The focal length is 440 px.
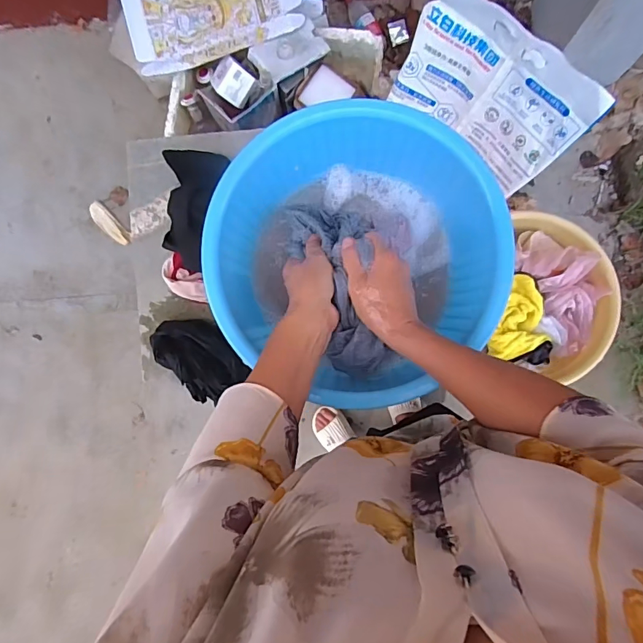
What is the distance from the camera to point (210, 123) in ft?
4.397

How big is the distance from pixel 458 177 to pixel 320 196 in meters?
0.196

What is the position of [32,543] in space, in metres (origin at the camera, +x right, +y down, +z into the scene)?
(-0.984, 0.757, 1.494)

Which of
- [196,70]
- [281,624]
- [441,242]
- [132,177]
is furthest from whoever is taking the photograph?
[196,70]

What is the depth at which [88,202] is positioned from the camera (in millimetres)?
1604

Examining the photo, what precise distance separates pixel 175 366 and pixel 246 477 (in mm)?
726

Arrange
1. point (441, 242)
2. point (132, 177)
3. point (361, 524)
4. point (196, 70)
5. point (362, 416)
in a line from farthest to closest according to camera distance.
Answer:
point (362, 416), point (196, 70), point (132, 177), point (441, 242), point (361, 524)

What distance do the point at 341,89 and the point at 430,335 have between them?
979 millimetres

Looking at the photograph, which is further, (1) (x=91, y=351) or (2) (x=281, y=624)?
(1) (x=91, y=351)

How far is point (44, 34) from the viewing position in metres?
1.561

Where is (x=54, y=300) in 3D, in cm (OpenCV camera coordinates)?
(-95.5, -7.7, 158.0)

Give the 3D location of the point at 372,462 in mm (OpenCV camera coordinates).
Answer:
(44, 121, 373)

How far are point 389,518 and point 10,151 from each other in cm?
189.1

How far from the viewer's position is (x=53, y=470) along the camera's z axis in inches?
60.41

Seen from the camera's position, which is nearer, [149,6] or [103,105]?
[149,6]

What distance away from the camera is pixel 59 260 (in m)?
1.585

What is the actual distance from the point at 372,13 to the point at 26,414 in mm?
1828

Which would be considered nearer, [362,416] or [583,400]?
[583,400]

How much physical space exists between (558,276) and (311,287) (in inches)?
28.49

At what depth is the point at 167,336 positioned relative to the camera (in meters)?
1.007

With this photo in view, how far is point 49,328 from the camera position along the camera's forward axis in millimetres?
1565

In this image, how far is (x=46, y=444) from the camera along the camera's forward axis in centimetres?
153.9

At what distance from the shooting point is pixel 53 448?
1.540m
